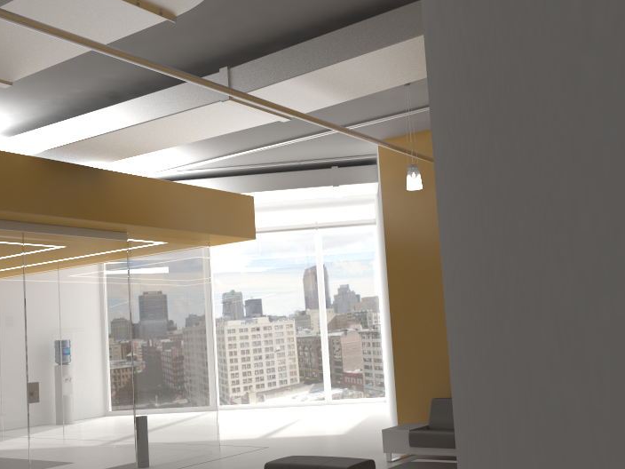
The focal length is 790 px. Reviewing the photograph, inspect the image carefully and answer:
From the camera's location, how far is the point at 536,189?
1.53 metres

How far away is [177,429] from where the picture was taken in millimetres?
11257

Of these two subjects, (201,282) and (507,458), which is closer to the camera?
(507,458)

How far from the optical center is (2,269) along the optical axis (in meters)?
9.22

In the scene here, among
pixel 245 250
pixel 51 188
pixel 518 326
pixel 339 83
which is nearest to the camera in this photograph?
pixel 518 326

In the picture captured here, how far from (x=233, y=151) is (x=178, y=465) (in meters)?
4.62

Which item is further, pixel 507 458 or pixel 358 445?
pixel 358 445

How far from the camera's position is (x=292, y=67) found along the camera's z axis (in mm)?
7271

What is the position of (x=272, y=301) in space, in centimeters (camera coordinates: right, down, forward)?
(-99, 168, 1968)

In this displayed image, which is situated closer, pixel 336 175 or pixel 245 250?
pixel 336 175

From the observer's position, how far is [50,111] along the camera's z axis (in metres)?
9.25

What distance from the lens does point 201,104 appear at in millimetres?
7873

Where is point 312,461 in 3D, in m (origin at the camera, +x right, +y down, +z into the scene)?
(0.00, 2.28, 7.85)

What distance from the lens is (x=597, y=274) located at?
117cm

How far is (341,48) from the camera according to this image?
6.99m

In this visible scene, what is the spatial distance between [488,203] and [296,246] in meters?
17.7

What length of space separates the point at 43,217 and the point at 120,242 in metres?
1.65

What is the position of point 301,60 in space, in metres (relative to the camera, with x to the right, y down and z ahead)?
(-0.10, -1.57, 7.22)

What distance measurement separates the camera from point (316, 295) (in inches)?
773

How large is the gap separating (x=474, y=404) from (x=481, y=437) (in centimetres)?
15

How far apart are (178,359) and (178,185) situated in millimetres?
2557

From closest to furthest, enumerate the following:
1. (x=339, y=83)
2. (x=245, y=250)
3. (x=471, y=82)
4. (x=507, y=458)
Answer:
1. (x=507, y=458)
2. (x=471, y=82)
3. (x=339, y=83)
4. (x=245, y=250)

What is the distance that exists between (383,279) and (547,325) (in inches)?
500
